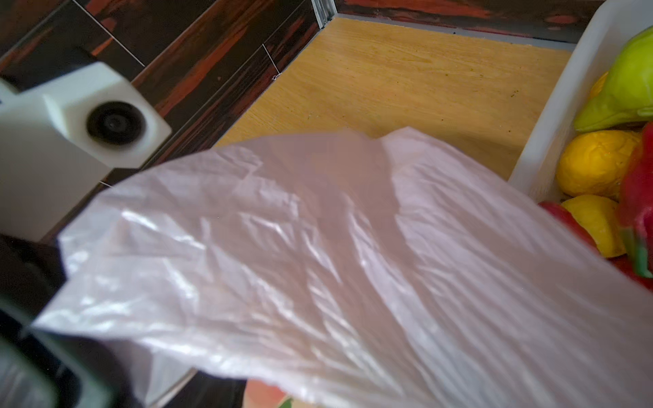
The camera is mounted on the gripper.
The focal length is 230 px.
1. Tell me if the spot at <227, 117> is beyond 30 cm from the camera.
Yes
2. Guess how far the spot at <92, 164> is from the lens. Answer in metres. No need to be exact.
0.10 m
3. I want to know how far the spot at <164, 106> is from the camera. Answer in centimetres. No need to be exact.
49 cm
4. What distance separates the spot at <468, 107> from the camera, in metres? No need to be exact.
0.33 m
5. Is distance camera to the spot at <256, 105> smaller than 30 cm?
No
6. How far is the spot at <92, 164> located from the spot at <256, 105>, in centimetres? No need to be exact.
47 cm
